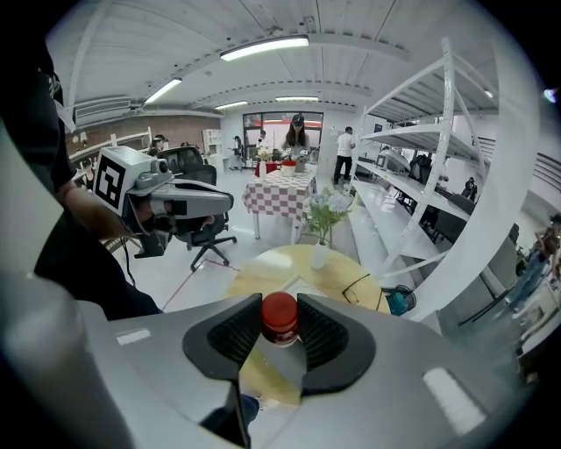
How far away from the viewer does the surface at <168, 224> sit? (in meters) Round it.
0.18 m
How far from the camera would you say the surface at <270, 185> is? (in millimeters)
1285 mm
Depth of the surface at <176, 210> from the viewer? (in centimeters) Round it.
14 cm
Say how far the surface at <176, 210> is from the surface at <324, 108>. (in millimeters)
5921 mm
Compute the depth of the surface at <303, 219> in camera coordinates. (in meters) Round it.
1.29 m
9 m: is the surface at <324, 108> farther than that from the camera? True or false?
false
